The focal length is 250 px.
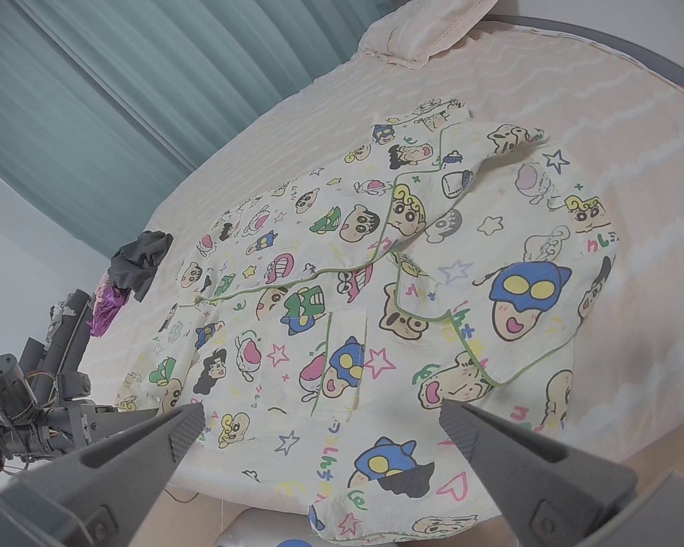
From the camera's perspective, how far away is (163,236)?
27.93 inches

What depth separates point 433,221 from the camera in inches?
8.96

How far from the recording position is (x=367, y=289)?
224 millimetres

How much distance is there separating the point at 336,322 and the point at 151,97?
74.08 inches

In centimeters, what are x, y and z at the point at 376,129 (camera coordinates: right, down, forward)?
(5.7, -22.4, 36.4)

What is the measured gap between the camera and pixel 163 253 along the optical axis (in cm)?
66.3

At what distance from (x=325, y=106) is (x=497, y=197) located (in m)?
0.631

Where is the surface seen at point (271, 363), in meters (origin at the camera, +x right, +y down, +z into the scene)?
(-0.070, 0.090, 0.234)

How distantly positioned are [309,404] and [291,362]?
0.046 m

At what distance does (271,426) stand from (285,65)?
1687 mm

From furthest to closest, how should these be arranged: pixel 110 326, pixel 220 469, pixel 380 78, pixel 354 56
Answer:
pixel 354 56 > pixel 110 326 > pixel 380 78 > pixel 220 469

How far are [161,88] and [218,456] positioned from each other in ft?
6.189

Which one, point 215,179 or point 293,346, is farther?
point 215,179

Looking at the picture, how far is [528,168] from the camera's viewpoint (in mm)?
204

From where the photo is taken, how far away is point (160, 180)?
1.528 metres

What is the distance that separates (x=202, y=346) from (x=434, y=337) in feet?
0.960

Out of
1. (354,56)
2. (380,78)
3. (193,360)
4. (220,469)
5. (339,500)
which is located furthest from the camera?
(354,56)

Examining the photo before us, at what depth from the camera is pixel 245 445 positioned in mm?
195

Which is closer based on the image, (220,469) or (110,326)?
(220,469)

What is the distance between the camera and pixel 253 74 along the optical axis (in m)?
1.189

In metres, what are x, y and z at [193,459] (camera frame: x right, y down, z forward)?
(-0.166, 0.214, 0.213)

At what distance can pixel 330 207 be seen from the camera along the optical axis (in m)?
0.330

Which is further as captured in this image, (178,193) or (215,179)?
(178,193)
